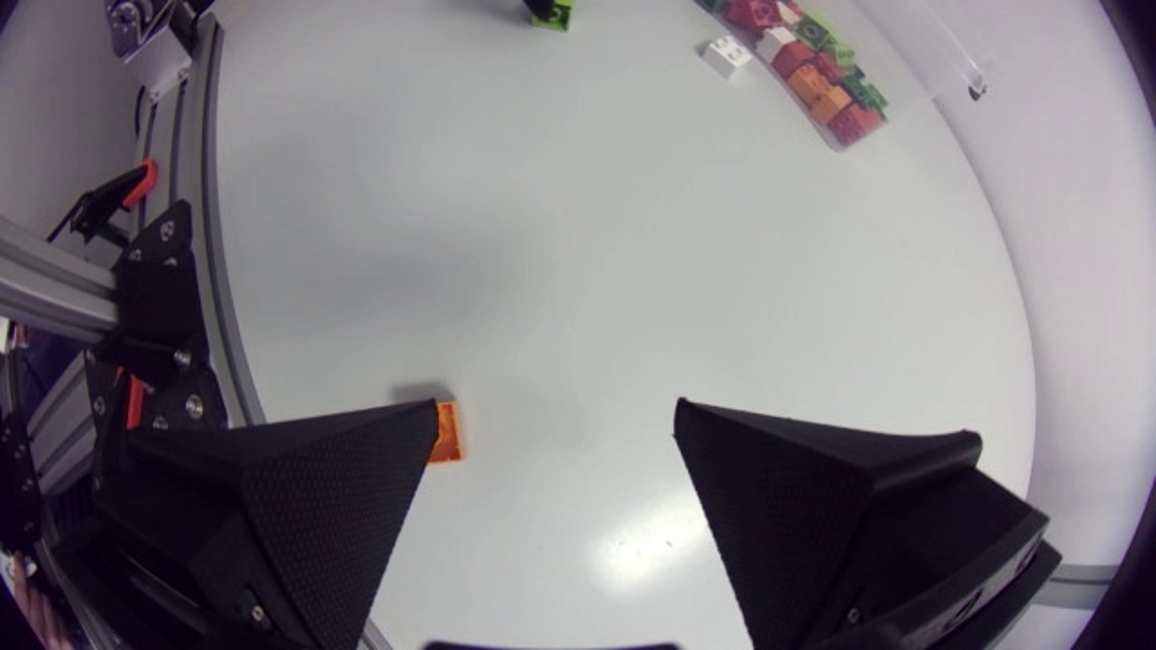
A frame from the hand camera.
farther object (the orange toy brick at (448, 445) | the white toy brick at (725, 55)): white toy brick
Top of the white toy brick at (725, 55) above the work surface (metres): 0.02
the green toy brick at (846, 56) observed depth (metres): 0.23
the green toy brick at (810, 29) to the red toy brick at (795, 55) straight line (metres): 0.03
